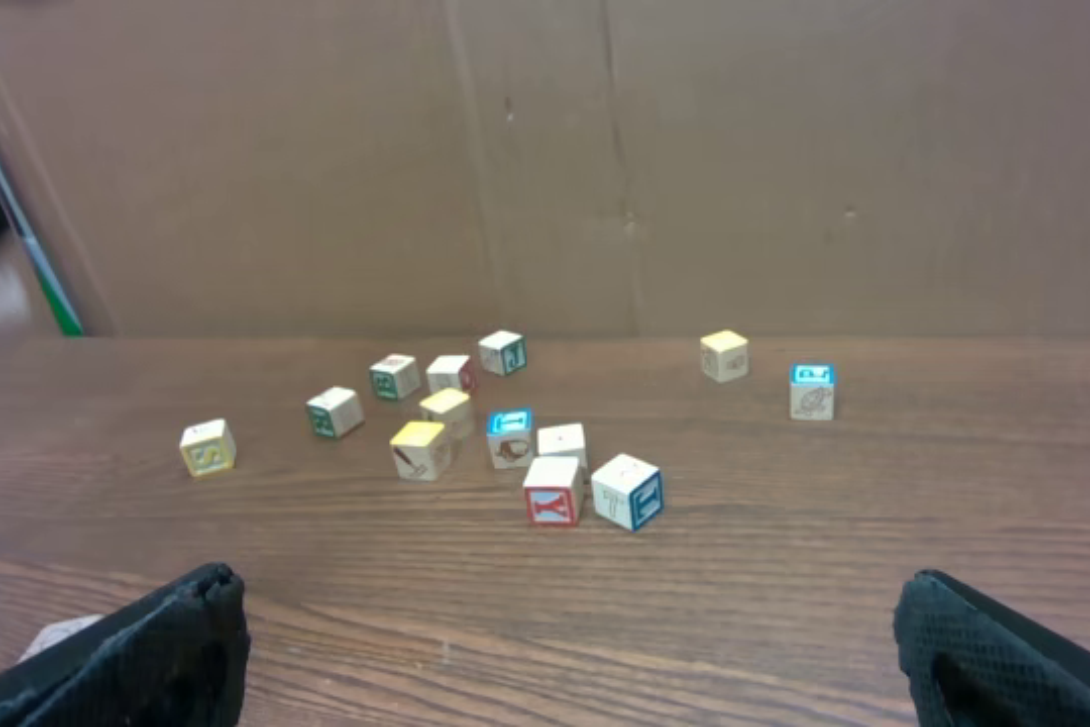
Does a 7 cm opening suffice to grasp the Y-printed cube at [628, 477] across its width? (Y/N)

Y

